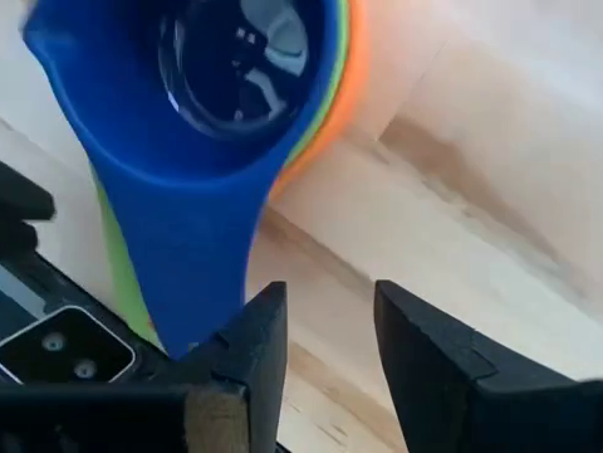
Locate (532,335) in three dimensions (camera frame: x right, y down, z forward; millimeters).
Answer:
(84, 40, 149)

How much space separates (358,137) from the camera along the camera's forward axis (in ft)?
0.489

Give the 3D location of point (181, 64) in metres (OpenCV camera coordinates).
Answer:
(-0.043, -0.058, 0.146)

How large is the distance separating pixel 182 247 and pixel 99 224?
0.335 ft

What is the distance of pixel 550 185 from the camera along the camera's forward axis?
5.35 inches

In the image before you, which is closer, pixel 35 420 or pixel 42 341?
pixel 35 420

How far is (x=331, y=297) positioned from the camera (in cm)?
16.7

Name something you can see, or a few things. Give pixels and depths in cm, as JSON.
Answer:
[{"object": "blue-purple handle", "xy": [186, 330], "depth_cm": 12.2}]

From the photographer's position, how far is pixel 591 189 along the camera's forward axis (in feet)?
0.437

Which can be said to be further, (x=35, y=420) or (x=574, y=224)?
(x=574, y=224)

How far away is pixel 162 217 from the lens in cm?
10.8

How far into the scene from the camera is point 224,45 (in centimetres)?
14.3

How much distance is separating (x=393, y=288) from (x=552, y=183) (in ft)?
0.250

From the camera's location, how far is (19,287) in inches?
7.95

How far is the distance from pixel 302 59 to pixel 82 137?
7.4cm

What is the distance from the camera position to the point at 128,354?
0.602 feet

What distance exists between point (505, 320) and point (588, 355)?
30 millimetres

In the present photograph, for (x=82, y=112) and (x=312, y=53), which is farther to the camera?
(x=312, y=53)
